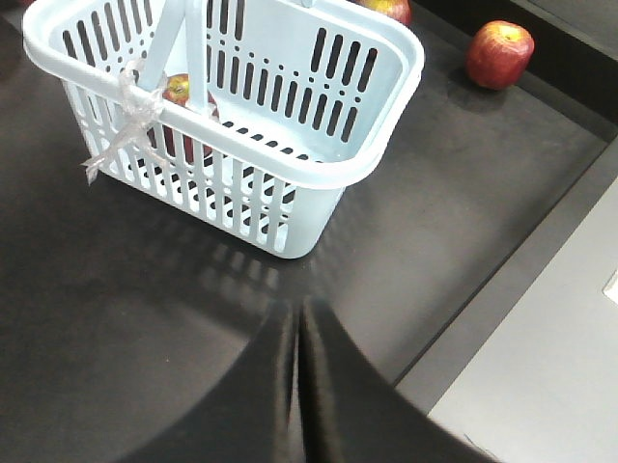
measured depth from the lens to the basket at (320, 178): 294 mm
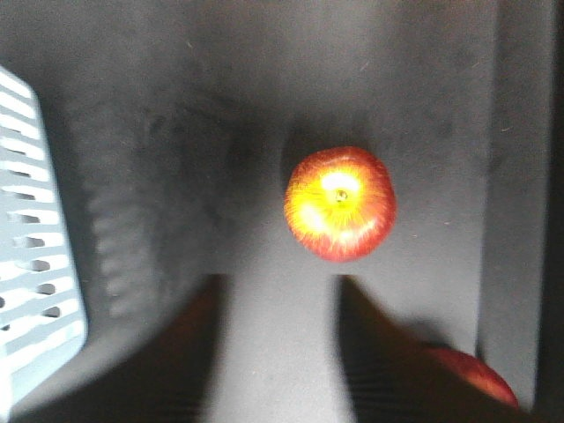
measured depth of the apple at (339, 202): 262 mm
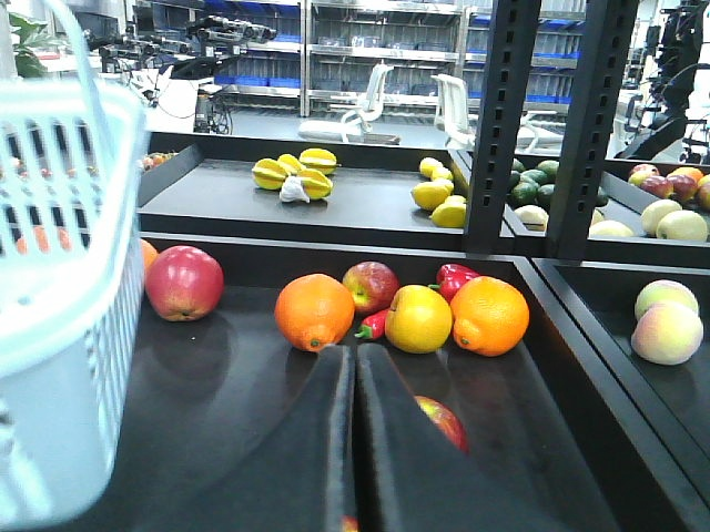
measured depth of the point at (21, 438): 273 mm
